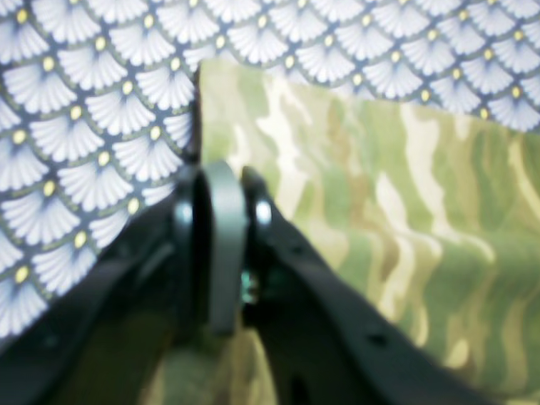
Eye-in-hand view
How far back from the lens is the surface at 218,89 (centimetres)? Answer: 18.9 centimetres
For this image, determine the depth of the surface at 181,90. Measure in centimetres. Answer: 19.3 centimetres
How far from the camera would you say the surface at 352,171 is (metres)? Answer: 0.202 metres
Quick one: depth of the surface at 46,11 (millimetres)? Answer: 182 millimetres
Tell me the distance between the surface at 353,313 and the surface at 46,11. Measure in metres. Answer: 0.205 metres
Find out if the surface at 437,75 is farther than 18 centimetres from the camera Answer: Yes
